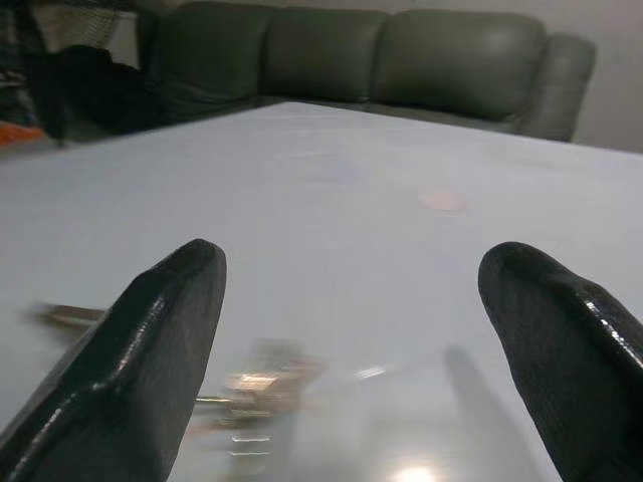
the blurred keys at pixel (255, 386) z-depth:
17.1cm
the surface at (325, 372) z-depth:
18.1cm
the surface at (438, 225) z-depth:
33.2cm
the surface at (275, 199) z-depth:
35.3cm
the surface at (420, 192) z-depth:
39.6cm
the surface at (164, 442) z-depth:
6.7cm
